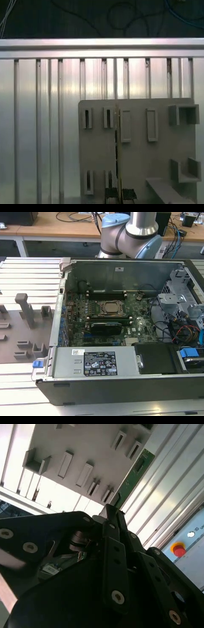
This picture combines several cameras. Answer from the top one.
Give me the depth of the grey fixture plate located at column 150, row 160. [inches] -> Approx. 15.4 inches
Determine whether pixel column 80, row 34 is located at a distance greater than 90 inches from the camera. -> No
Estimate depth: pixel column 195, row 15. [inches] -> Approx. 51.0 inches
